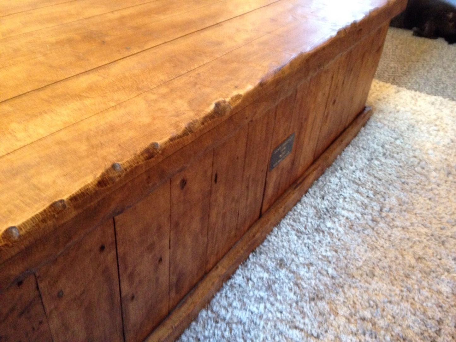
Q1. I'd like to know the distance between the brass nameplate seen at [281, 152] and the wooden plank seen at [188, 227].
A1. 34.2 cm

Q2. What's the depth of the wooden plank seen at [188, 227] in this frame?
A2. 113.6 cm

